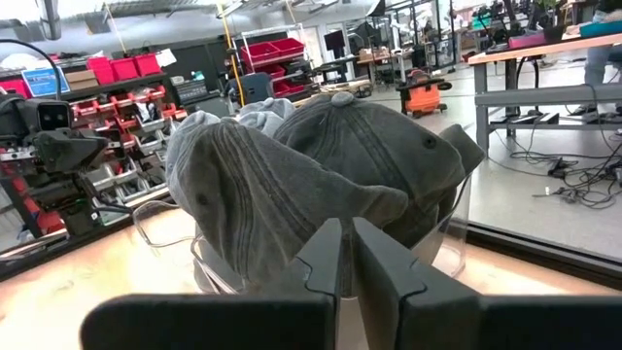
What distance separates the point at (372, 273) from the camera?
8 cm
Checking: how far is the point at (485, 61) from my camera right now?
233 cm
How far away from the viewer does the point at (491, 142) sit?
283 cm
